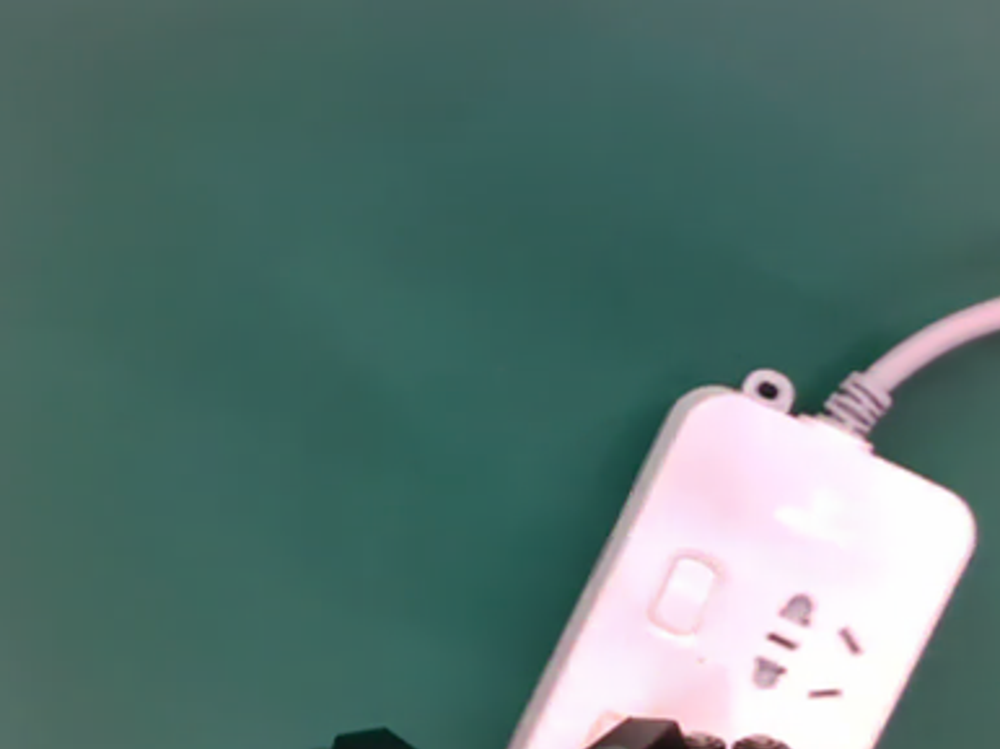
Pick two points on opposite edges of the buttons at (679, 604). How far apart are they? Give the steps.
Real size ≈ 1.8 cm
Edge pixels: (669, 631), (696, 561)
Apparent size = √((696 − 669)² + (631 − 561)²) = 75 px
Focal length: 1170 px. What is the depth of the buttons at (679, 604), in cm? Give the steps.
Depth = focal length × real size / apparent size = 1170 × 1.8 / 75 = 28.1 cm
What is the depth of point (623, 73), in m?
0.29
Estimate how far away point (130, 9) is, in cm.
28.8
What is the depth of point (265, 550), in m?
0.30
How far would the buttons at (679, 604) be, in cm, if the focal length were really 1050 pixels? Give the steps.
Depth = focal length × real size / apparent size = 1050 × 1.8 / 75 = 25.2 cm
